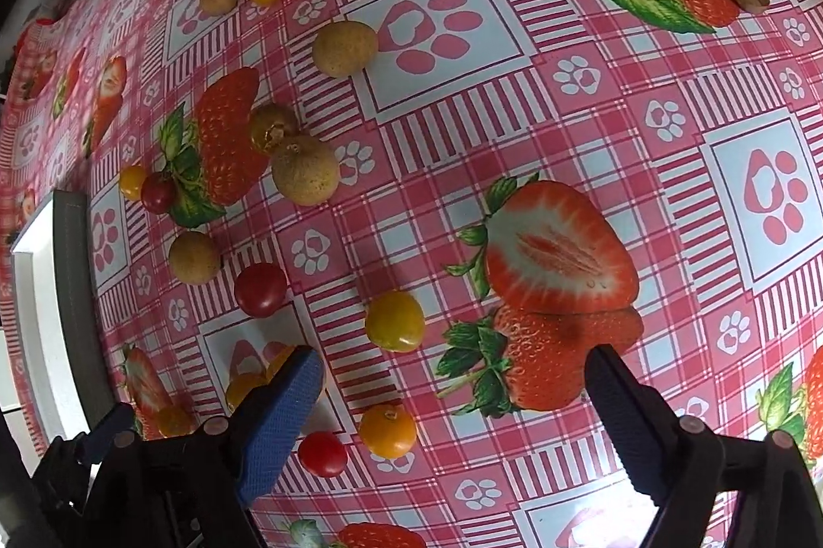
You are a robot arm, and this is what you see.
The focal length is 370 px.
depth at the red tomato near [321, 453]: 16 cm
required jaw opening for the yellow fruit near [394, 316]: 3 cm
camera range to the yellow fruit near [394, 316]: 16 cm
